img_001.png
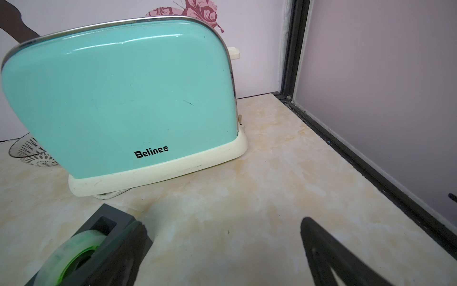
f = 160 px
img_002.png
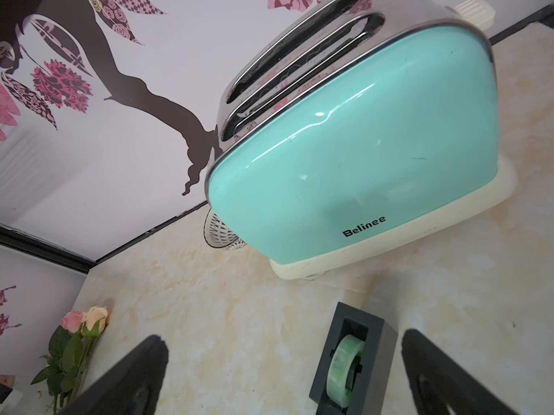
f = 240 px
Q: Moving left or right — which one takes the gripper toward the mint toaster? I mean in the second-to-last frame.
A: left
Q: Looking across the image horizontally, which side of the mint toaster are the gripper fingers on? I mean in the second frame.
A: left
